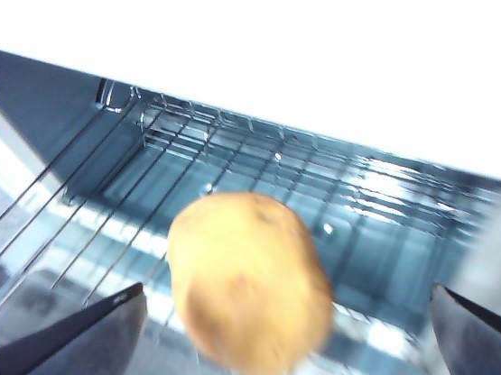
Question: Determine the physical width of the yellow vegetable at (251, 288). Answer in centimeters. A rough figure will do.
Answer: about 6 cm

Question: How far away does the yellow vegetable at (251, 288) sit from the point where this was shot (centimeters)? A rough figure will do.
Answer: about 14 cm

